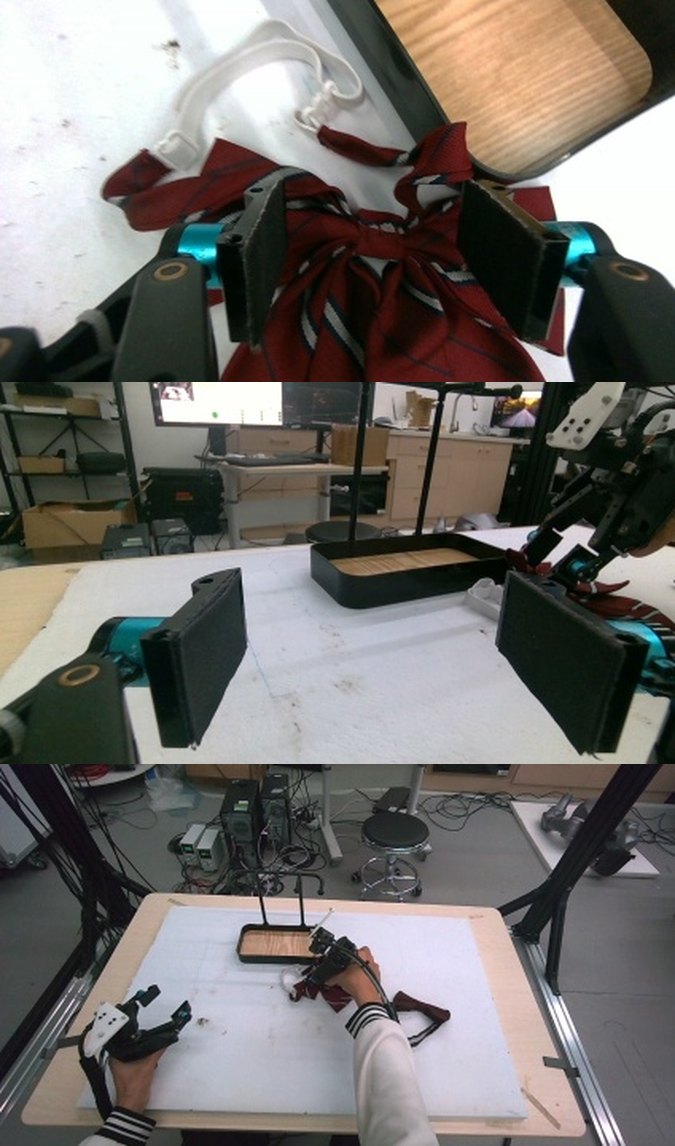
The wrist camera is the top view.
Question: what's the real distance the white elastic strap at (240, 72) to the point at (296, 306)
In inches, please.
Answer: 3.6

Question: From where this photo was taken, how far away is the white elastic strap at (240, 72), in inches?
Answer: 5.3

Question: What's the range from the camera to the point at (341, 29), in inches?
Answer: 5.5

